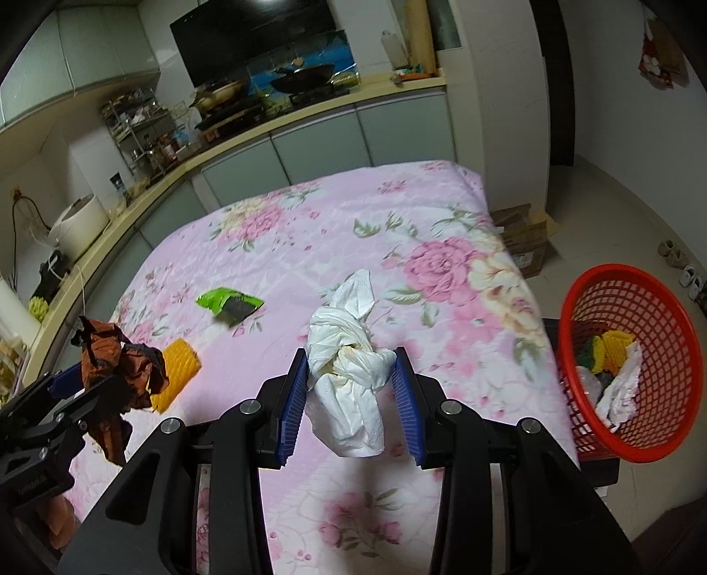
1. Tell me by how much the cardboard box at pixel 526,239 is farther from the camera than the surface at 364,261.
~57.6 cm.
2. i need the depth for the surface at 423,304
~21.4 cm.
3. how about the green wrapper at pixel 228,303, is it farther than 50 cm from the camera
No.
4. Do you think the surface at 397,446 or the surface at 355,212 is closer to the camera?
The surface at 397,446.
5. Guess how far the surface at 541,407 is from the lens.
~12.7 cm.
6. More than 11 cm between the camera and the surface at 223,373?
Yes.
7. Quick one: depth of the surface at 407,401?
~8.7 cm.
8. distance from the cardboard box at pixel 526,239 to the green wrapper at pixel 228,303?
~100.1 cm.
